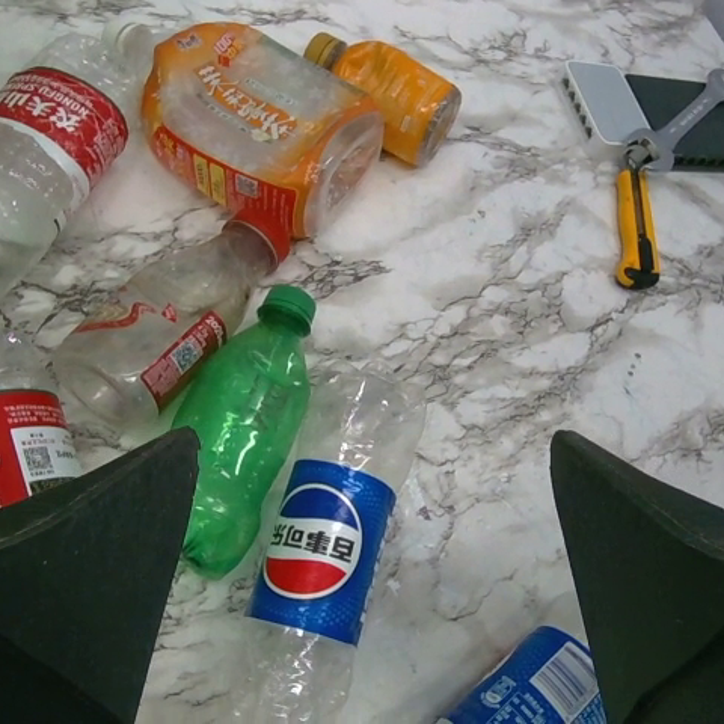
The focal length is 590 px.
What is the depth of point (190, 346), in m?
0.296
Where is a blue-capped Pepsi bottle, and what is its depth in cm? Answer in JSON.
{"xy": [362, 426], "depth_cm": 31.2}
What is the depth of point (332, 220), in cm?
42.1
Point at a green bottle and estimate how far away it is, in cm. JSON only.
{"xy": [246, 403], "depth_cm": 28.7}
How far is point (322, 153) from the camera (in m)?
0.356
